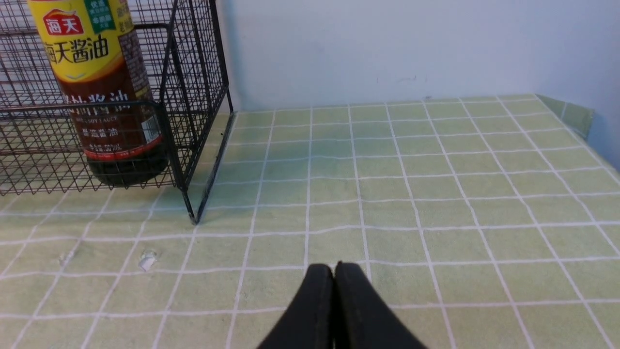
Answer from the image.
> What depth does the camera see the surface at (131, 26) at? (in inches)
About 13 inches
> i need the depth for the surface at (595, 203)
(in inches)
About 15 inches
> How far off is the surface at (91, 64) from whoever took this picture? (in inches)
About 12 inches
> How far off is the surface at (404, 179) from whoever took this picture? (in inches)
About 17 inches
> i need the depth for the surface at (163, 107)
(in inches)
About 13 inches
> Please tell me the depth of the surface at (535, 227) as seen from the camera. (in inches)
About 15 inches
